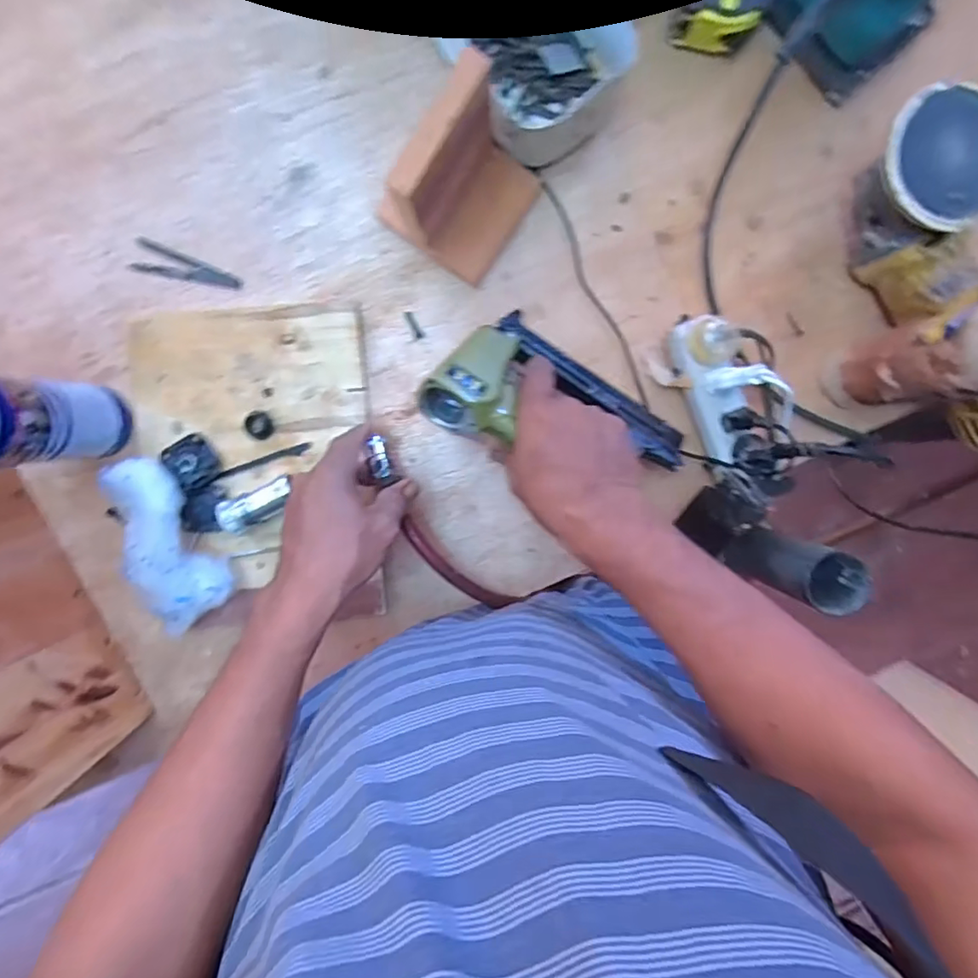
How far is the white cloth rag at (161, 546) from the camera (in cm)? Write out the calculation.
Edge pixels: (107, 466), (204, 615)
True size across the view ≈ 15.5 cm
Size in the image = √((204 − 107)² + (615 − 466)²) = 178 px
Focal length ≈ 560 px
Distance = focal length × true size / size in the image = 560 × 15.5 / 178 = 48.8 cm
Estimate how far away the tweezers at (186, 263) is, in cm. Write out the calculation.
Edge pixels: (137, 245), (241, 280)
True size across the view ≈ 9.6 cm
Size in the image = √((241 − 137)² + (280 − 245)²) = 110 px
Distance = focal length × true size / size in the image = 560 × 9.6 / 110 = 48.9 cm
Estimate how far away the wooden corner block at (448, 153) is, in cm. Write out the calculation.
Edge pixels: (487, 60), (386, 225)
True size across the view ≈ 14.8 cm
Size in the image = √((487 − 386)² + (225 − 60)²) = 193 px
Distance = focal length × true size / size in the image = 560 × 14.8 / 193 = 42.9 cm
